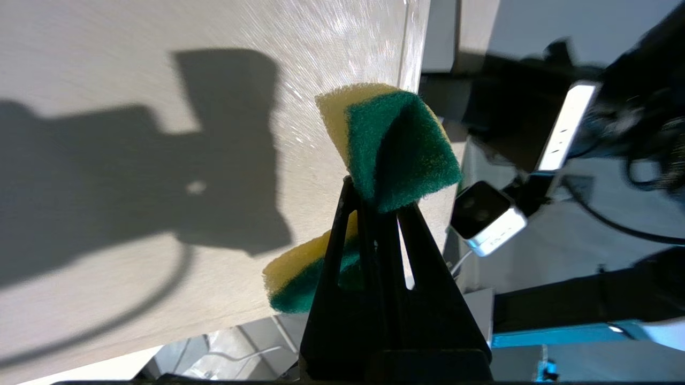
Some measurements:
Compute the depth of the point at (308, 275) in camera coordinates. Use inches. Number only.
5.3
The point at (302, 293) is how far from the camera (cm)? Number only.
13.7
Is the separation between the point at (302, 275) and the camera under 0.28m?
yes
